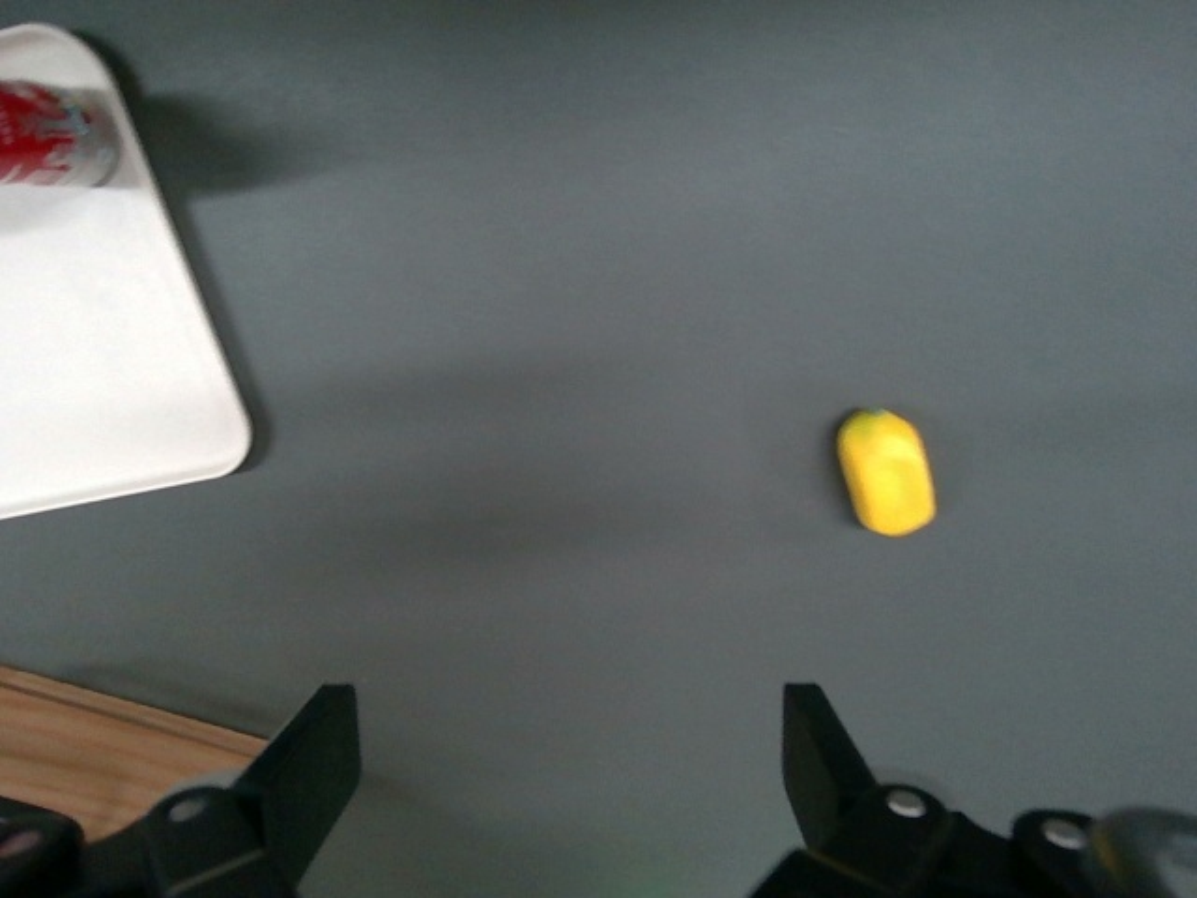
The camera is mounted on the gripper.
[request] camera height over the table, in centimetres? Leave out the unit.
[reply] 43.7
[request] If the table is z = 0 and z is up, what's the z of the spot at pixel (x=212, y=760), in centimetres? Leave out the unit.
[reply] 3.1
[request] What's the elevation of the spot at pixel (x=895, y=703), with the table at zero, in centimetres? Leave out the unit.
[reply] 0.0
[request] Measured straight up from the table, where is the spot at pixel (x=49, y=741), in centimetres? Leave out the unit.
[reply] 5.2
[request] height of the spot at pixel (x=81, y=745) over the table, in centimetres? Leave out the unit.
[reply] 5.0
